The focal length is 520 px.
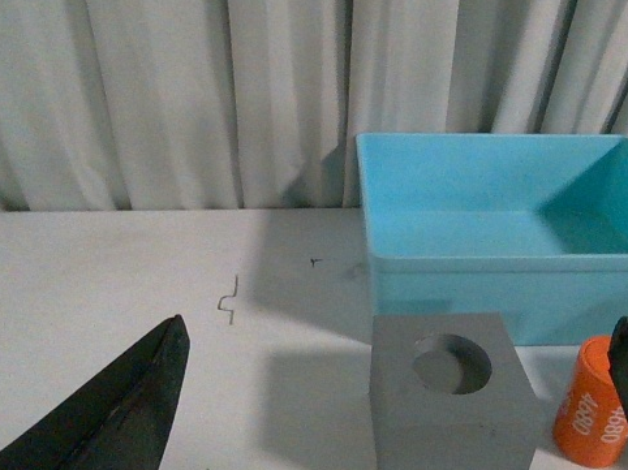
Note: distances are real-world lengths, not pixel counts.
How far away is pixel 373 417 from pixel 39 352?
290 mm

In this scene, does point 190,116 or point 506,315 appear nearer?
point 506,315

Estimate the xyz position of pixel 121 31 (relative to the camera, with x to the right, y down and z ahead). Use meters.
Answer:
(-0.189, -0.201, 0.512)

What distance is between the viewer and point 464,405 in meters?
0.297

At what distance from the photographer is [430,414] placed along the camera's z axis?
29.3 centimetres

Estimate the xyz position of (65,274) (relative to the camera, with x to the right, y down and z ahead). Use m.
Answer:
(-0.255, 0.040, 0.548)

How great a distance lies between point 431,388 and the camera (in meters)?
0.324

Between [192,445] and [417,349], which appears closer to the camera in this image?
[417,349]

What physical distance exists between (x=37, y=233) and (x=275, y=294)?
0.999ft

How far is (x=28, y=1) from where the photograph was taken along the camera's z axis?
1.618 ft

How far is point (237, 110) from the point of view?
563 millimetres

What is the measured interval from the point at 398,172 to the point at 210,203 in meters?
0.232

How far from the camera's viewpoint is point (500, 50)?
536mm

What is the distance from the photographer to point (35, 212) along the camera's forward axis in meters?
0.649

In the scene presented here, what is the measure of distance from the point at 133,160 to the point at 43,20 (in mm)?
166

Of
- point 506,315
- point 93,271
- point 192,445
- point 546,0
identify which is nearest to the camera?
point 192,445

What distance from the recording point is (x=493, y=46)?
53.5 centimetres

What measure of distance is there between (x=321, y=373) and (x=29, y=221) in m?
0.421

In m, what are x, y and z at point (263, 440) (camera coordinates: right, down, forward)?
(-0.035, 0.147, 0.379)

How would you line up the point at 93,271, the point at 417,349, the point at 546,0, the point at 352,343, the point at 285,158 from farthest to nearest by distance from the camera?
the point at 285,158
the point at 93,271
the point at 546,0
the point at 352,343
the point at 417,349

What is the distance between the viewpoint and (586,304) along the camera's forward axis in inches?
16.02

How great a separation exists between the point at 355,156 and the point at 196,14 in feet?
0.737

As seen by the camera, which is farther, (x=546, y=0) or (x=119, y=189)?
(x=119, y=189)
